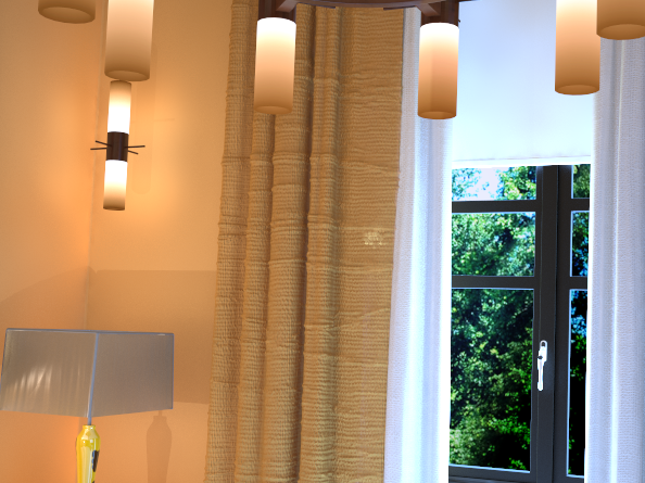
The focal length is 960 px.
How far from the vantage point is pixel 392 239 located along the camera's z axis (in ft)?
11.6

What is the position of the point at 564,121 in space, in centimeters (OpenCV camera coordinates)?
(93, -46, 366)

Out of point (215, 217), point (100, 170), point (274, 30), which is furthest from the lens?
point (100, 170)

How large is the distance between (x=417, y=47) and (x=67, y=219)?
1.69 meters

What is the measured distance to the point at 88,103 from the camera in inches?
170

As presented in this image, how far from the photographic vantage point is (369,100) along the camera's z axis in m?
3.61

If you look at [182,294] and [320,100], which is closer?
[320,100]

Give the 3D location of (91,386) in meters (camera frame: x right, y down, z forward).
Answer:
(-0.80, 0.50, 3.37)

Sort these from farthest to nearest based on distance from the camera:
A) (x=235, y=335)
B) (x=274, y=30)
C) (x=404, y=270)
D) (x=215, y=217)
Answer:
(x=215, y=217) > (x=235, y=335) > (x=404, y=270) > (x=274, y=30)

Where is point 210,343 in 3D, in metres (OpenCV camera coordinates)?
(-0.46, 0.42, 3.99)

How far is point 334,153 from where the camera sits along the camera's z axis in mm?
3635

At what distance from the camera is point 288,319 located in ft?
11.8

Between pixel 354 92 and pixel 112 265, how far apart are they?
1383mm

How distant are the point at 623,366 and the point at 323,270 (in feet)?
3.70

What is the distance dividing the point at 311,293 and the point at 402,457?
0.68 m

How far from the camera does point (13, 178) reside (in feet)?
12.8

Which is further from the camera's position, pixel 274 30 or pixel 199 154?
pixel 199 154

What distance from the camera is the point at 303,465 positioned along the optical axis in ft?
11.5

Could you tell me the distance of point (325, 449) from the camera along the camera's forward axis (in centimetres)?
352

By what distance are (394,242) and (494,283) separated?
495 millimetres

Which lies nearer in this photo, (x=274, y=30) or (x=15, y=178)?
(x=274, y=30)

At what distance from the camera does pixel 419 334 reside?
3495mm

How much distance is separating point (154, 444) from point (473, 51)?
2.09 m
